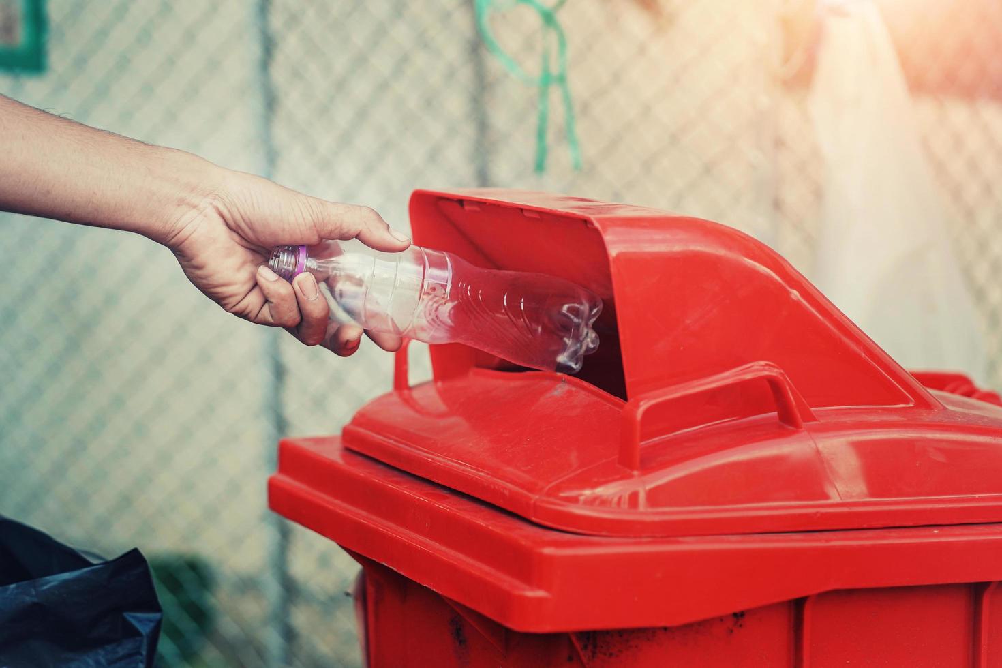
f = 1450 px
Judging from the image, how far is the clear plastic bottle at (x=452, y=300) from the bin handle at (x=731, y=377)? -> 260 mm
If I'm looking through this camera, how far away is the bin handle at (x=731, y=377)? -> 820 mm
How far away from the viewer does the point at (x=344, y=293) sit? -> 1022 mm
how far is it the point at (x=958, y=516) to the point at (x=344, y=293) -> 440 mm
Determine whether the clear plastic bottle at (x=452, y=300) is positioned at a distance of less than 2000 mm from the camera. Write 1 for yes and 0 for no. -> 1
